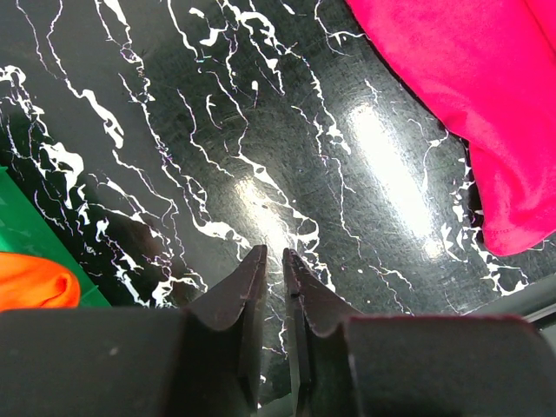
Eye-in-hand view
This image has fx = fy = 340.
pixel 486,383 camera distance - 3.0 centimetres
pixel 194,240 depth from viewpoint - 29.5 centimetres
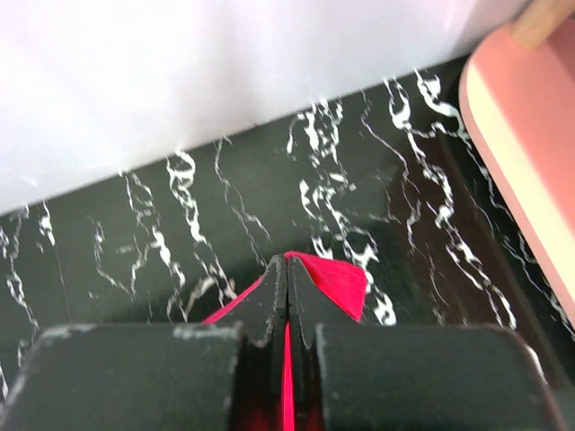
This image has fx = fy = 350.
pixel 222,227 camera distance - 31.9 centimetres
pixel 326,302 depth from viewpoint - 9.5 centimetres
